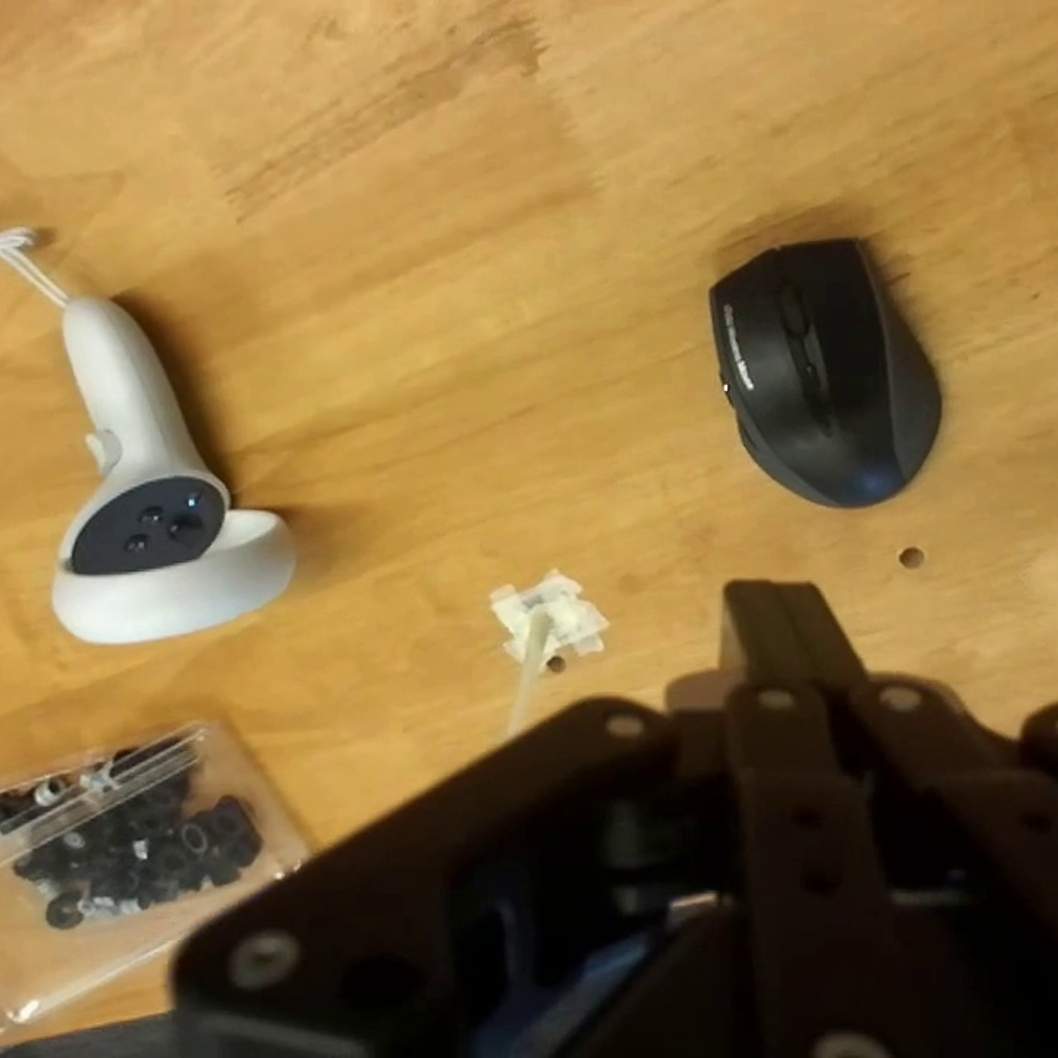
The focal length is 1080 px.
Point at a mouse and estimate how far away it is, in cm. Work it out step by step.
Pixel: (828, 373)
Endpoints: (761, 252), (885, 499)
Size in pixels = √((885 - 761)² + (499 - 252)²) = 276 px
Actual size ≈ 9.8 cm
Distance from the camera = focal length · actual size / size in pixels = 1080 · 9.8 / 276 = 38.3 cm
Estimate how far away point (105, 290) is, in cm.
43.7
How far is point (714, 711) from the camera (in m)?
0.134
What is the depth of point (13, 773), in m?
0.584
